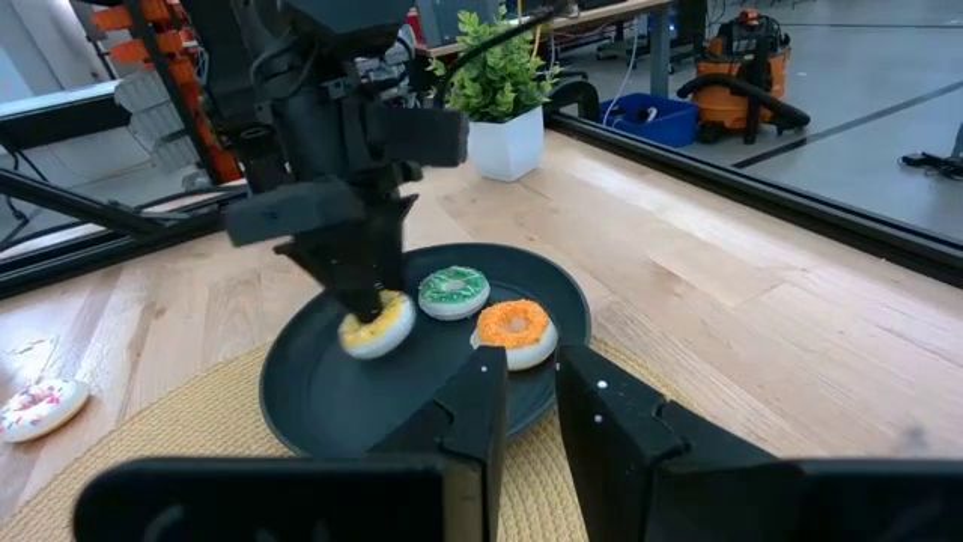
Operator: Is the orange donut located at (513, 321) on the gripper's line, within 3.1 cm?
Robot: nope
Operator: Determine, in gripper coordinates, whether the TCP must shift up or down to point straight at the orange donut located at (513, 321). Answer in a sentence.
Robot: In the end effector's frame, the vertical direction toward the orange donut located at (513, 321) is down.
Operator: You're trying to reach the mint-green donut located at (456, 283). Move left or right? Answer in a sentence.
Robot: With the gripper as reference, the mint-green donut located at (456, 283) sits to the left.
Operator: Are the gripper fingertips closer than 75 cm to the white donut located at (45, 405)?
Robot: yep
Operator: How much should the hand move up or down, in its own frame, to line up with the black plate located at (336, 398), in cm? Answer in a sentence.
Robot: The up/down move of the end effector in its own frame that lines it up with the black plate located at (336, 398) is 11.0 cm down.
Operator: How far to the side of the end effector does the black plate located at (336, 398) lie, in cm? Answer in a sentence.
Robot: The off-center distance of the black plate located at (336, 398) from the gripper centerline is 9.6 cm left.
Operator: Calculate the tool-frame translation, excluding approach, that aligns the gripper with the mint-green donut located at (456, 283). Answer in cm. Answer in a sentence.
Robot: To line the gripper up with the mint-green donut located at (456, 283) in its own frame, it should move 2.9 cm left and 6.8 cm down.
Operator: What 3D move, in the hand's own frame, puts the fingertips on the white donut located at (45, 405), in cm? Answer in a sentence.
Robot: The hand-frame displacement from the fingertips to the white donut located at (45, 405) is 29.2 cm left, 13.3 cm down and 16.4 cm forward.
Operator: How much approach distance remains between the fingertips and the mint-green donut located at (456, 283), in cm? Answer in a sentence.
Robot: Along where the gripper points, the separation between its tips and the mint-green donut located at (456, 283) is 21.3 cm.
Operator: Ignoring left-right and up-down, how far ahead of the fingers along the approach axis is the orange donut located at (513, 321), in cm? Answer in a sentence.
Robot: Along where the gripper points, the separation between its tips and the orange donut located at (513, 321) is 16.1 cm.
